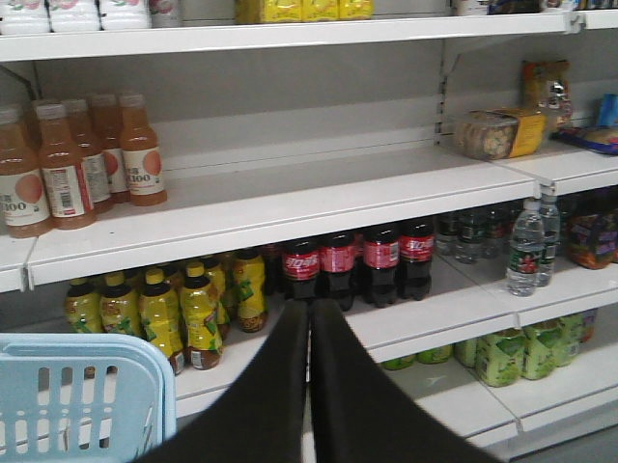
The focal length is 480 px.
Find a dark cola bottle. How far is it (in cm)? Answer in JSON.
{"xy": [415, 240], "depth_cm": 102.1}
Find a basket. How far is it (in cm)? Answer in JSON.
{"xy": [71, 405], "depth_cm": 39.5}
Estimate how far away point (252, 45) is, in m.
0.662
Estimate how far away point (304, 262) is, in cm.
97.2
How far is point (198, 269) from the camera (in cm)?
84.5
